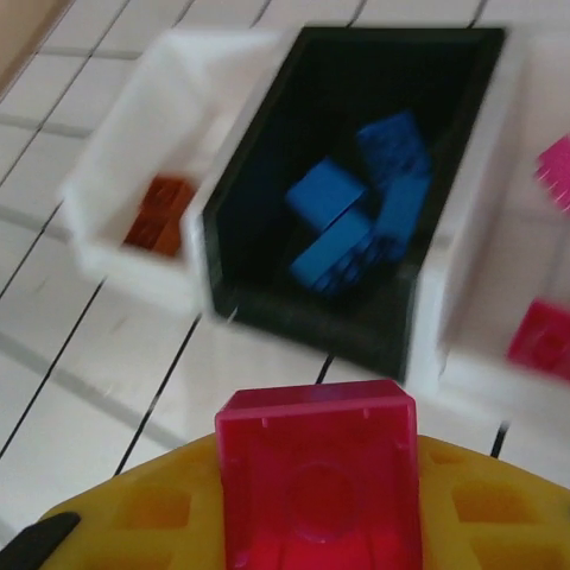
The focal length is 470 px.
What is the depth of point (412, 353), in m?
0.211
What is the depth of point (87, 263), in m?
0.325
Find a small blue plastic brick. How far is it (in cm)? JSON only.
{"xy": [328, 190], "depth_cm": 28.1}
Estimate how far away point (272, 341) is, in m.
0.293
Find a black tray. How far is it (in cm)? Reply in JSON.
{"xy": [343, 77], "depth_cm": 29.0}
